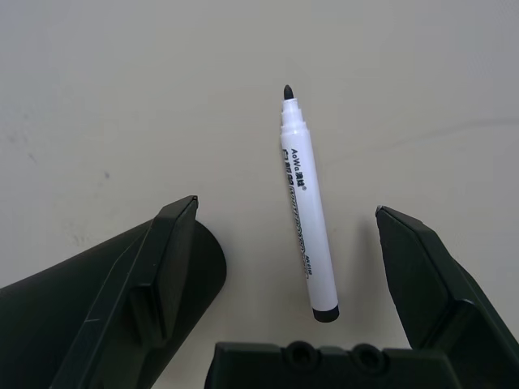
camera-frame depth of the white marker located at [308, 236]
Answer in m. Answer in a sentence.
From the viewpoint of this photo, the white marker located at [308, 236] is 0.157 m away.

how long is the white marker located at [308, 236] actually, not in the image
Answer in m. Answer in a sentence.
The real-world length of the white marker located at [308, 236] comes to approximately 0.122 m.

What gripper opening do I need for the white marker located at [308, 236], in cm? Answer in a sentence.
The breadth of the white marker located at [308, 236] is about 1.4 cm.

